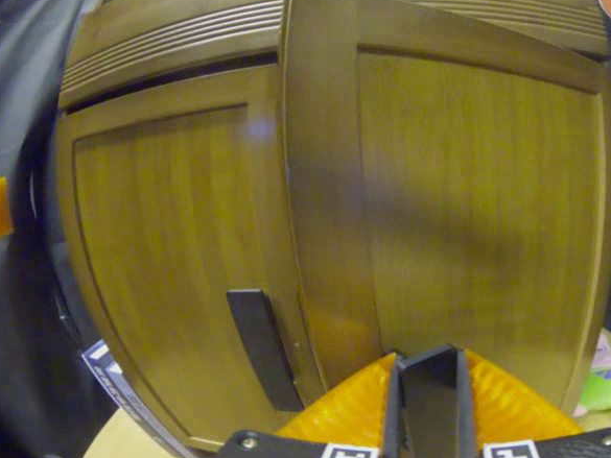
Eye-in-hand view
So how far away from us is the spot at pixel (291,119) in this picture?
14.4 centimeters

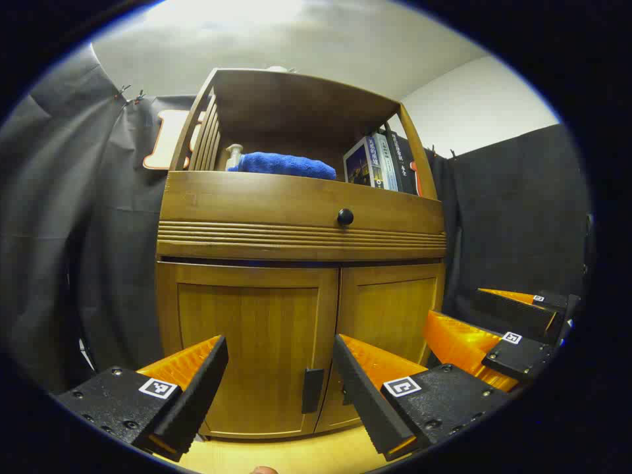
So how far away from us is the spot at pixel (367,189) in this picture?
35.1 centimeters

